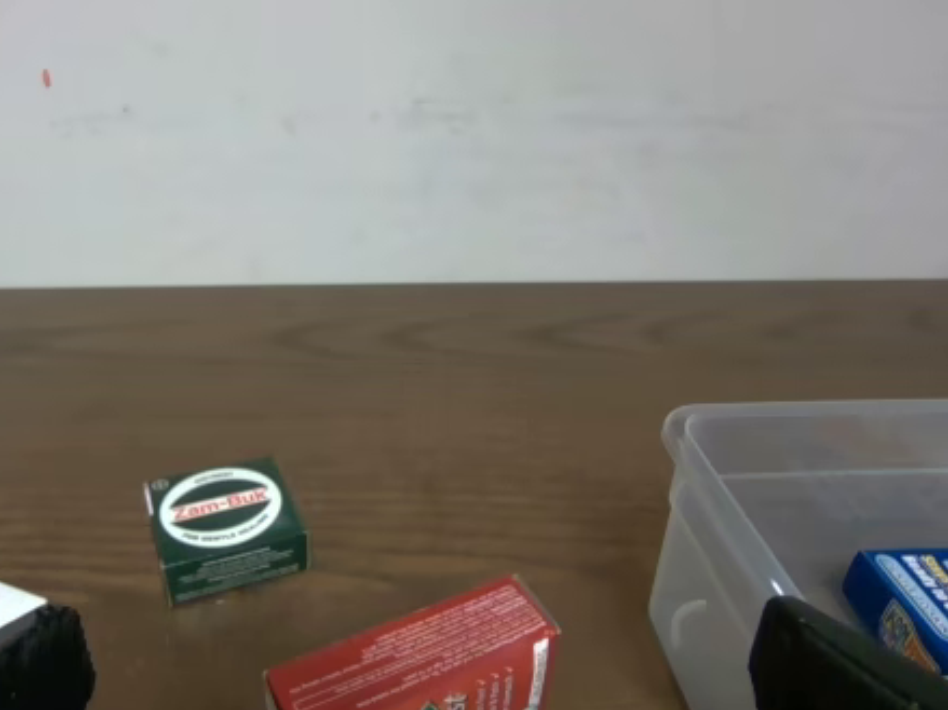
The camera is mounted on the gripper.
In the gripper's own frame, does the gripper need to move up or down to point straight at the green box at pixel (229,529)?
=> Down.
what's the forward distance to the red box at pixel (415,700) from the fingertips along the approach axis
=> 66 millimeters.
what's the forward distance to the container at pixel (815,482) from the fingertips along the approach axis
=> 171 millimeters.
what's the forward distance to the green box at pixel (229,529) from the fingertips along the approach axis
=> 183 millimeters.
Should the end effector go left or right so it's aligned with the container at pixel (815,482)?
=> Right.
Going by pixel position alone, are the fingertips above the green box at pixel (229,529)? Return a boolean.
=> False.
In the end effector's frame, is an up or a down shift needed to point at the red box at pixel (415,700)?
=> Down.
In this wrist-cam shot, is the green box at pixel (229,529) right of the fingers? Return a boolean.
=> False
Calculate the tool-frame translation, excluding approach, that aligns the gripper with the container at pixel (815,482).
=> Right: 169 millimeters, then down: 88 millimeters.
